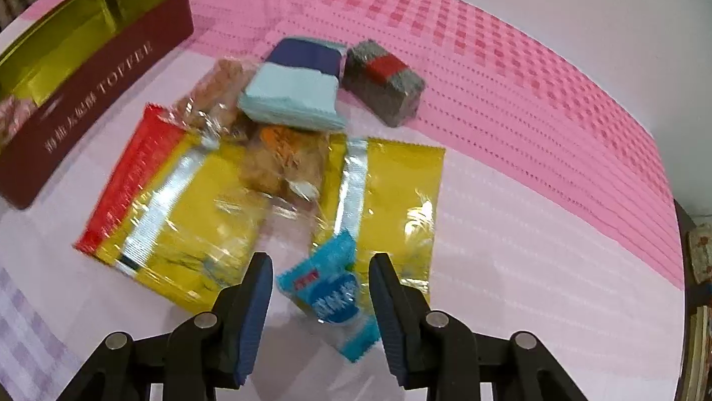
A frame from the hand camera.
A card covers exactly one half of the image, right or left. Which half must it be if the part of the gold tin @ (x=86, y=8) is showing? Right.
If the red packet @ (x=131, y=178) and the small blue packet @ (x=331, y=293) traded places in a tray, with the red packet @ (x=131, y=178) moving to where the small blue packet @ (x=331, y=293) is, which way in the image would the red packet @ (x=131, y=178) move, left or right? Right.
If the photo were rotated 90 degrees clockwise, would the red packet @ (x=131, y=178) appear below or above the small blue packet @ (x=331, y=293)? Above.
